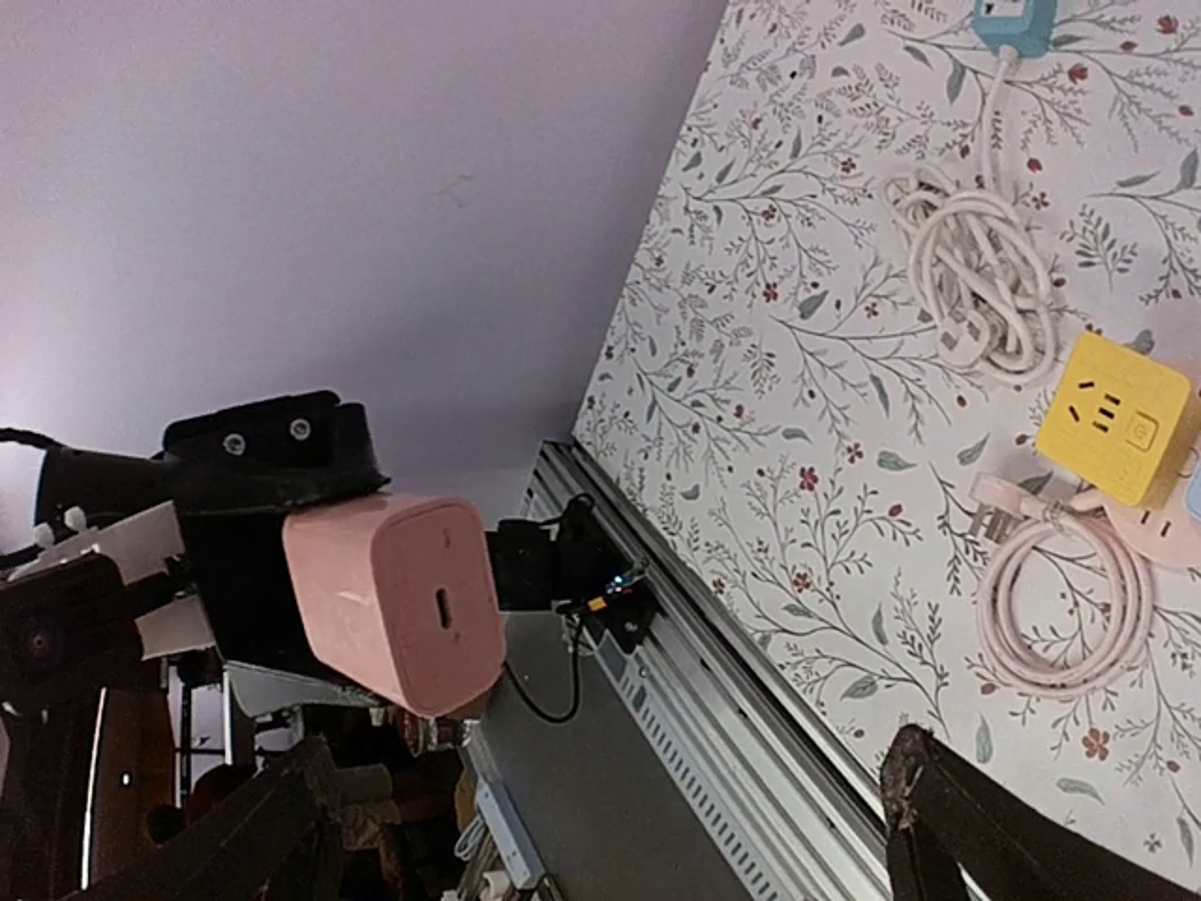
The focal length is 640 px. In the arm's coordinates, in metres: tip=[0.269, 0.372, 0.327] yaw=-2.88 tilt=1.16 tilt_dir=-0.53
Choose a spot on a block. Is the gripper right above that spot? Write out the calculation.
Block: pixel (396, 601)
Going straight down, the gripper lands at: (1113, 626)
Offset right in the image ≈ -0.027 m
Offset up in the image ≈ 0.029 m
Image right, in the arm's axes = (cos(yaw), sin(yaw)) = (cos(-2.88), sin(-2.88)) = (-0.966, -0.259)
Image up, in the arm's axes = (-sin(yaw), cos(yaw)) = (0.259, -0.966)
Move = offset right · image right + offset up · image up = -0.027 · (-0.966, -0.259) + 0.029 · (0.259, -0.966) = (0.034, -0.021) m
New position = tip + move = (0.269, 0.372) + (0.034, -0.021) = (0.303, 0.351) m
Length of the move = √(0.034² + (-0.021)²) = 0.040 m
Lined up (within 0.02 m)? 0.040 ≥ 0.02, so no
